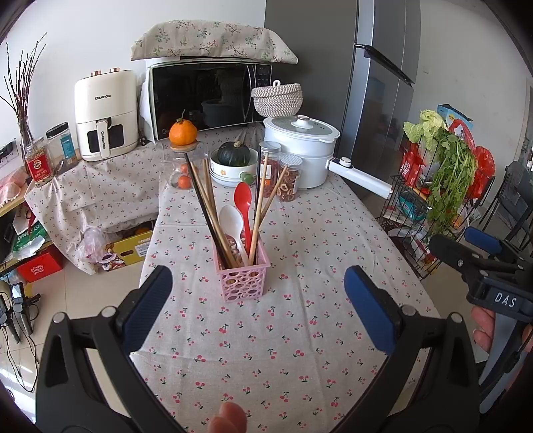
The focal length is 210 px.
Prompt: From the middle of the image, which direction, right or left, should a sideways sweep go so that it reaches the border having never met the long handle?
Response: left

Prompt: If a tracker's offset is estimated x minus true x (rightward positive), and it put the estimate on the red spoon at (245,208) when the truth was the long handle, is the offset positive or negative?
Response: negative

Prompt: Suppose the dark squash were placed in the white spoon at (233,223)'s spot. Would it appear larger in the camera image than it does now?
Response: yes

Prompt: If the robot was trying to centre the orange at (183,133), did its aim overshoot to the left?
Response: no

Prompt: Cutting the print down the middle and keeping only the left piece, would you still have most of the orange at (183,133)?
Response: yes

Prompt: If depth keying removed only the more distant of the dark squash and the white spoon at (233,223), would the white spoon at (233,223) stay in the picture?
Response: yes

